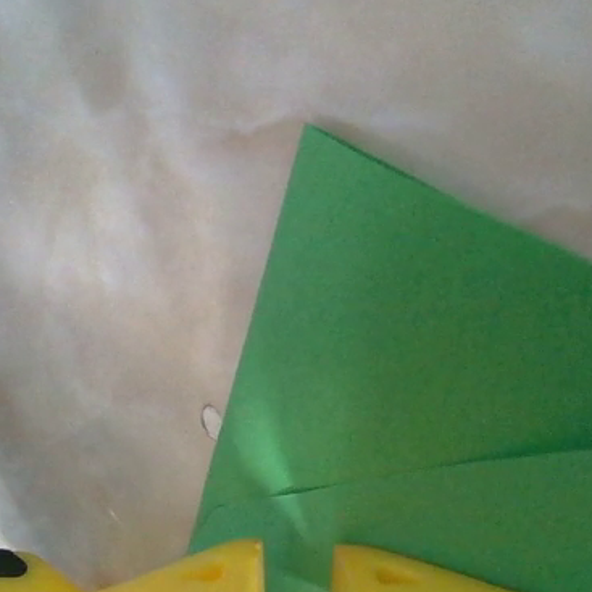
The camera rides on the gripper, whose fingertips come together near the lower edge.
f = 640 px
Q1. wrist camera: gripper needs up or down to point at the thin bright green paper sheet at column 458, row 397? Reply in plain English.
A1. Go up to aim at the thin bright green paper sheet at column 458, row 397.

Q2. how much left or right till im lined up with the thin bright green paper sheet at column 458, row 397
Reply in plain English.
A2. Maybe 0.016 m right.

